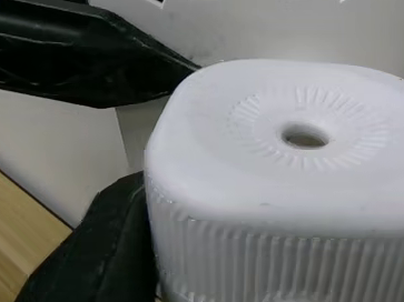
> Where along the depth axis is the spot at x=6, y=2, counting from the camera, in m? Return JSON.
{"answer_m": 0.111}
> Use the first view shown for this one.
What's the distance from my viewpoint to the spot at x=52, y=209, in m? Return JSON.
{"answer_m": 0.498}
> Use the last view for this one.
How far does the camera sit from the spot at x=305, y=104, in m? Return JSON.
{"answer_m": 0.089}
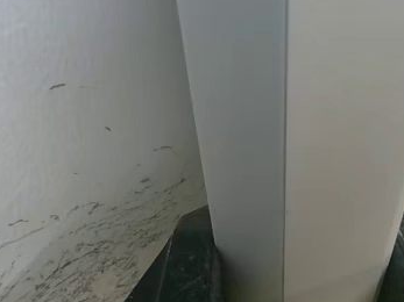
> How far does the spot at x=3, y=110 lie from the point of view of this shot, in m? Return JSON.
{"answer_m": 0.077}
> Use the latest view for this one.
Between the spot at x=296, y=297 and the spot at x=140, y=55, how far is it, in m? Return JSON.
{"answer_m": 0.057}
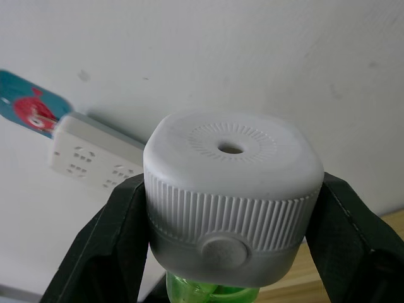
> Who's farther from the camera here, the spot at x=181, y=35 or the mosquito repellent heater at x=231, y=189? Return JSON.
{"answer": "spot at x=181, y=35"}
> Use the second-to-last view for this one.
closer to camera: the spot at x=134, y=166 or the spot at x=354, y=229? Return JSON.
{"answer": "spot at x=354, y=229"}
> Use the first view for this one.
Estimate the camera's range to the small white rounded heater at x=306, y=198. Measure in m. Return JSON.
{"answer_m": 0.062}
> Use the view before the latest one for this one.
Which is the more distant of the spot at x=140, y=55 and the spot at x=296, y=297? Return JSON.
{"answer": "spot at x=140, y=55"}
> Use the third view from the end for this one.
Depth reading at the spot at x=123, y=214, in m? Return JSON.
{"answer_m": 0.078}
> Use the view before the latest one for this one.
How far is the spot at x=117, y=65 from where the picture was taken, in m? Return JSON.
{"answer_m": 0.092}
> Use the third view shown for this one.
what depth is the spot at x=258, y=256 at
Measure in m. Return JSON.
{"answer_m": 0.072}
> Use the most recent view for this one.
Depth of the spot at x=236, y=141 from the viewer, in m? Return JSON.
{"answer_m": 0.085}
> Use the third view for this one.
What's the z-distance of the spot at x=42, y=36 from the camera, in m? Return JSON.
{"answer_m": 0.187}
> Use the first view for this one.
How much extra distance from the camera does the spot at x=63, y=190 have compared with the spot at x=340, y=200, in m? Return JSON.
{"answer_m": 0.390}
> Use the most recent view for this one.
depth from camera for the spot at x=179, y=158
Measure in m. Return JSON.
{"answer_m": 0.071}
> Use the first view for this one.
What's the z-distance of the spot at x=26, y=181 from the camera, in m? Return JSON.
{"answer_m": 0.518}
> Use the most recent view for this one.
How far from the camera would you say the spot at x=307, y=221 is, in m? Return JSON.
{"answer_m": 0.074}
